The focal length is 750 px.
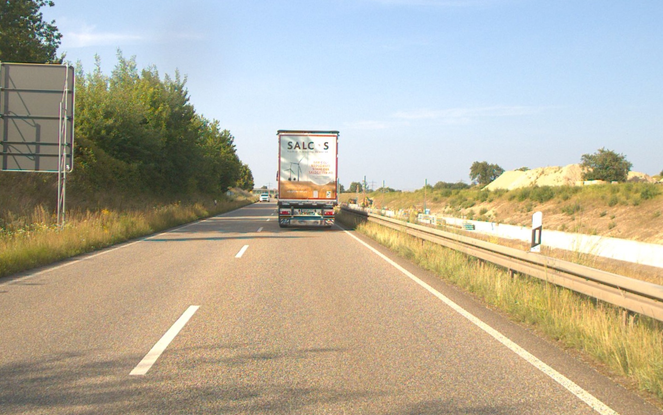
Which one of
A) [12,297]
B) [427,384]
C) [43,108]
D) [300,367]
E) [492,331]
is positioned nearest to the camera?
[427,384]

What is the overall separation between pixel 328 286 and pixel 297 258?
5345 millimetres

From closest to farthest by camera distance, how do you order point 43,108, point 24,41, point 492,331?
point 492,331, point 43,108, point 24,41

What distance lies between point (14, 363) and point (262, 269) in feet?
28.5

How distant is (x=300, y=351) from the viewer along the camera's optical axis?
7.46 meters

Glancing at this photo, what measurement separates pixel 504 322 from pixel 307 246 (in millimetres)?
13399

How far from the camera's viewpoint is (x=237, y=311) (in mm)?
9810

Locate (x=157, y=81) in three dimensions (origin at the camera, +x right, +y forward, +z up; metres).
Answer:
(-13.99, 59.64, 9.64)

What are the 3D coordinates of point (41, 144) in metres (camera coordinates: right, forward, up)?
(-8.87, 22.66, 1.84)

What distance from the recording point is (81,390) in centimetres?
575

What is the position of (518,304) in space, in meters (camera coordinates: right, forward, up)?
(2.41, 9.74, -1.20)

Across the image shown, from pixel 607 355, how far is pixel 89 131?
42872 mm

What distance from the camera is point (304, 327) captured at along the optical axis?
28.9 feet

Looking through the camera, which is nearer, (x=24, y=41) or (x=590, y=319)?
(x=590, y=319)

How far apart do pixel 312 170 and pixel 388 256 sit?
12425 millimetres

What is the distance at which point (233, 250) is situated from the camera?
20.1 m

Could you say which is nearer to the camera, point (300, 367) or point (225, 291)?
point (300, 367)

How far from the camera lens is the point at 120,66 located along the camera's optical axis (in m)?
56.6

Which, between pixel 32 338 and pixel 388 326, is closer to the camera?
pixel 32 338

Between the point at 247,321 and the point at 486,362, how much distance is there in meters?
3.22

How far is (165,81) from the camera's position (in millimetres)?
59899

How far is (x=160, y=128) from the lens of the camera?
160ft

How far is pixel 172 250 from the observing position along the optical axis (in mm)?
19981
